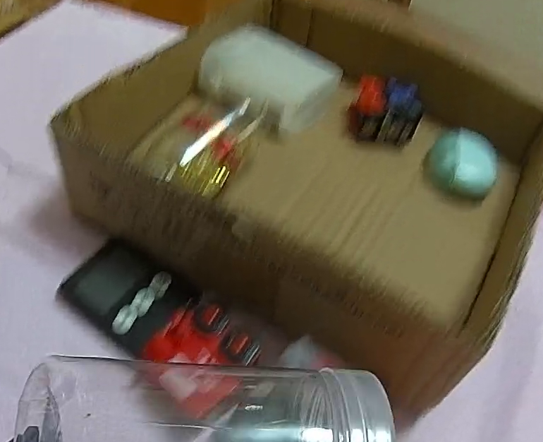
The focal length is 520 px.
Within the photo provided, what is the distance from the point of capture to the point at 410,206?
0.343m

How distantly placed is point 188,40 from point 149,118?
0.061 m

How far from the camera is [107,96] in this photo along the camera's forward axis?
29.7 cm

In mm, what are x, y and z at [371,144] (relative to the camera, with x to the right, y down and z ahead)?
(74, -57, 381)

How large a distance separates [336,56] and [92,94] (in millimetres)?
218

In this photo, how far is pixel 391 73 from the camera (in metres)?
0.409

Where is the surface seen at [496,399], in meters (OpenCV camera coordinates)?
(0.133, 0.097, 0.273)

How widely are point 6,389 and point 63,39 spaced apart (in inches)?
13.82

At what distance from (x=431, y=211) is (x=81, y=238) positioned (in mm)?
227

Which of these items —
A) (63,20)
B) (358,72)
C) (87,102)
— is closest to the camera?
(87,102)

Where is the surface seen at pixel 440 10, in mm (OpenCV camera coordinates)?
(693, -868, 1937)

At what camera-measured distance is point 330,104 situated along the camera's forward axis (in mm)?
405

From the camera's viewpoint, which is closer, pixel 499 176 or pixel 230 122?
pixel 230 122

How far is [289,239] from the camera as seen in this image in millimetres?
226

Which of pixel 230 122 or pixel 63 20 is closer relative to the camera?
pixel 230 122

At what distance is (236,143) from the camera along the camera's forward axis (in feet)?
1.021

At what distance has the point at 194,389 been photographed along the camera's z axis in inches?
4.29

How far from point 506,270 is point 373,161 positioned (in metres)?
0.145

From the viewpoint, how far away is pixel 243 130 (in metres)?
0.315

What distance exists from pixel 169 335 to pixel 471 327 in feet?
0.513

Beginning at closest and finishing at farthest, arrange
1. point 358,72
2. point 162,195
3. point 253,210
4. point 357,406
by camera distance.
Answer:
1. point 357,406
2. point 162,195
3. point 253,210
4. point 358,72

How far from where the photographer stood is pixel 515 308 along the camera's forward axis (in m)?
0.317
